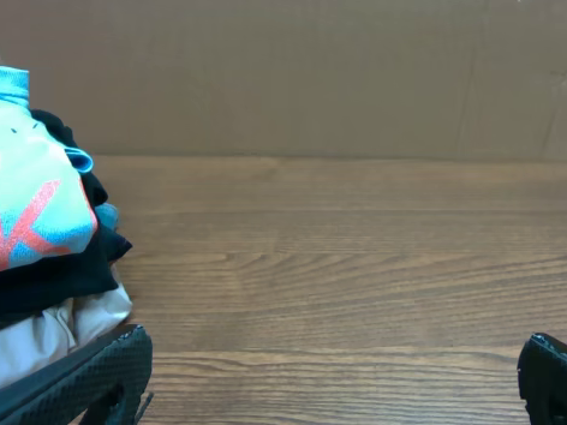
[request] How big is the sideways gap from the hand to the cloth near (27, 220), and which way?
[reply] Around 16 centimetres left.
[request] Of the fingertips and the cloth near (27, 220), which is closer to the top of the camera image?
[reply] The cloth near (27, 220) is nearer the top of the camera image than the fingertips.
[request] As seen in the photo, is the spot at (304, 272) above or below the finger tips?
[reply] The spot at (304, 272) appears above the finger tips in the photo.
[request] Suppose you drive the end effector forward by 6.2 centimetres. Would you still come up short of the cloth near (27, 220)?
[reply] Yes
